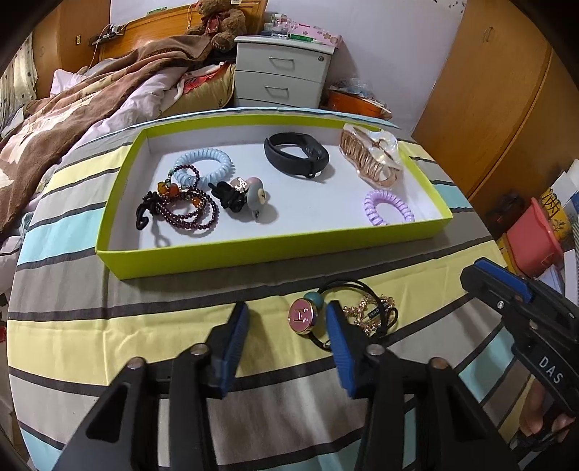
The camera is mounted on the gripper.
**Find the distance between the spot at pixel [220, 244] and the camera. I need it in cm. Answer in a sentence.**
The spot at pixel [220, 244] has a depth from the camera of 11.1 centimeters.

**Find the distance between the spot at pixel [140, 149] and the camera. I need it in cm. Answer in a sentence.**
The spot at pixel [140, 149] has a depth from the camera of 16.2 centimeters.

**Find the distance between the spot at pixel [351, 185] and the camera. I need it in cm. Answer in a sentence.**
The spot at pixel [351, 185] has a depth from the camera of 20.2 centimeters.

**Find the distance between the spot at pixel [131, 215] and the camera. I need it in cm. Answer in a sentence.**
The spot at pixel [131, 215] has a depth from the camera of 14.1 centimeters.

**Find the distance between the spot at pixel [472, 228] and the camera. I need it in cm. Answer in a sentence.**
The spot at pixel [472, 228] has a depth from the camera of 21.5 centimeters.

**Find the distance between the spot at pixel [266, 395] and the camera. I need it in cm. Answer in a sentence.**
The spot at pixel [266, 395] has a depth from the camera of 10.2 centimeters.

